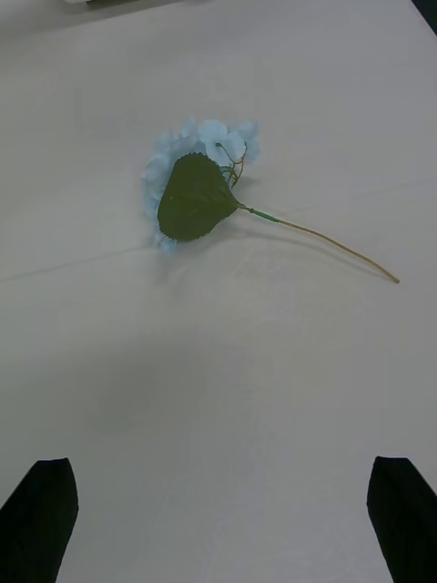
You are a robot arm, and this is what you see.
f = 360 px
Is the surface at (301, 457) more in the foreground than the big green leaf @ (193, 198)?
yes

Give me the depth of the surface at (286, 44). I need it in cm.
52.3 cm.

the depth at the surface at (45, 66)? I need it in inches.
Estimated at 21.5 in.

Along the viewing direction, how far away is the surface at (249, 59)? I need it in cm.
Estimated at 51.6 cm.

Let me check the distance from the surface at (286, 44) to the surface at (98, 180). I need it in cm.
I get 34.6 cm.

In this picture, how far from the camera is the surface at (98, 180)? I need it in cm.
About 45.2 cm.

